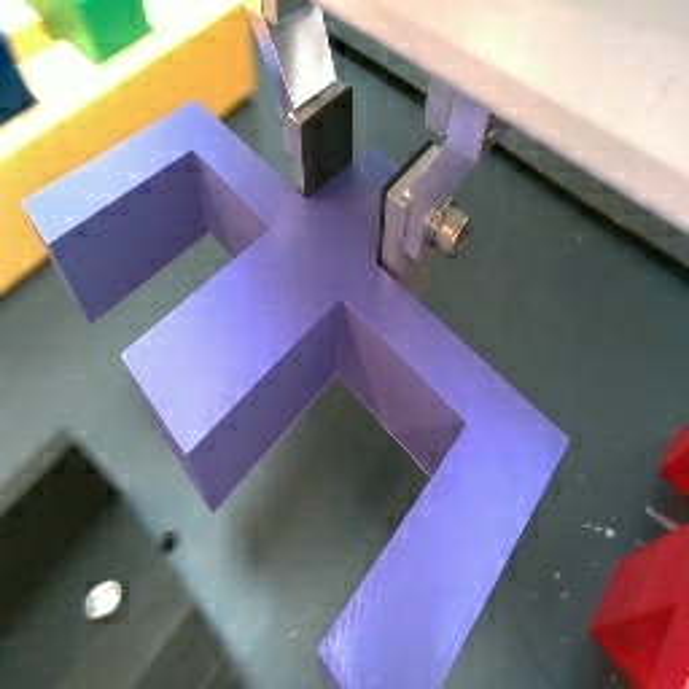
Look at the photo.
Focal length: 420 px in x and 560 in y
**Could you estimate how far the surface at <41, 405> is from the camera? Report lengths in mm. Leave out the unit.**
205

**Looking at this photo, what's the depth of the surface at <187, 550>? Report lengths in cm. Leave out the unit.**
17.8

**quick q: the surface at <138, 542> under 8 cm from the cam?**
No.

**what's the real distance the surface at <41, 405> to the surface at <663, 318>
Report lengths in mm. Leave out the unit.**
333

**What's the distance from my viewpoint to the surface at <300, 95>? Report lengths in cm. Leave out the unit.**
12.7

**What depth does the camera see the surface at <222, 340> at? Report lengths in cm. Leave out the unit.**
11.2

